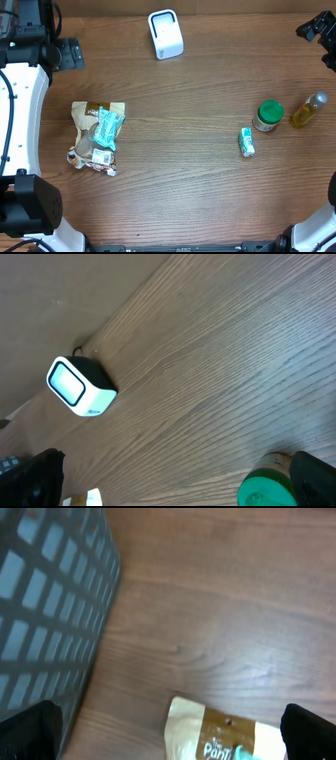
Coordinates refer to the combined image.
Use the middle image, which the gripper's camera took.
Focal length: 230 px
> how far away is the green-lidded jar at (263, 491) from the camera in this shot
About 23.9 cm
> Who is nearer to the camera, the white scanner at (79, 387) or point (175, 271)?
Point (175, 271)
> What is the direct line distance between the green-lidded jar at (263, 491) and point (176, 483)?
About 20.5 cm
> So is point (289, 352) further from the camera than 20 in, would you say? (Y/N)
N
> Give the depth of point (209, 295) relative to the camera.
About 35.5 cm
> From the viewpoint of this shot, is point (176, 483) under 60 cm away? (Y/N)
Y
